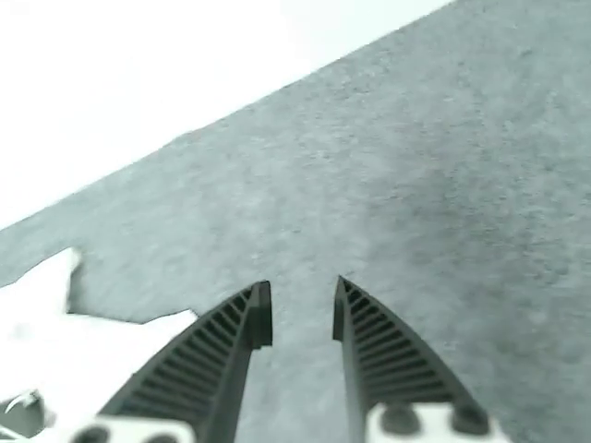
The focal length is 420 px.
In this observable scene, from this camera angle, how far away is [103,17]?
1.090 ft

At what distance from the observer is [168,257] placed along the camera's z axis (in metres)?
0.42

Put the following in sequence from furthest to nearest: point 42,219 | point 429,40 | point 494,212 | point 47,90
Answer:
point 42,219
point 429,40
point 47,90
point 494,212

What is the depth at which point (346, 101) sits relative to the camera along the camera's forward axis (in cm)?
42.5

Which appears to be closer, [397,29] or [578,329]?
[578,329]

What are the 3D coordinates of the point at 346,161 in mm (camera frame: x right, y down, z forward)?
(50, -59, 401)

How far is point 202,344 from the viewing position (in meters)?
0.10

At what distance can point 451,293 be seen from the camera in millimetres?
329

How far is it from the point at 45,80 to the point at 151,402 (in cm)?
37.5

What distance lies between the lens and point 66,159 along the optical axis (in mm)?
452

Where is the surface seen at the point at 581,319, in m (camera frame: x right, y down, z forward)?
(0.204, 0.069, 0.297)

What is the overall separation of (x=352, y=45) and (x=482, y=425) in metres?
0.43

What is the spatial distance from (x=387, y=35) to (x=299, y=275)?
0.27m

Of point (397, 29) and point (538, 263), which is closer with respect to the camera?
point (538, 263)

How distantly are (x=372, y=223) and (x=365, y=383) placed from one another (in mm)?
289

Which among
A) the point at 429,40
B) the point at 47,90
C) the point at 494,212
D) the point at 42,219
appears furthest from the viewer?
the point at 42,219

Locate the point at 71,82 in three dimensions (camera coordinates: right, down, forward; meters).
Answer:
(-0.199, -0.125, 0.374)

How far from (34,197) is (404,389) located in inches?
20.54

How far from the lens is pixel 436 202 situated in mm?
359

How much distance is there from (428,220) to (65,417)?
1.199 feet

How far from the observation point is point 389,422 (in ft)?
0.24

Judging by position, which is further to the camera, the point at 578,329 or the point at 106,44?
the point at 106,44

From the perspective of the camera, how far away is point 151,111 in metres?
0.43
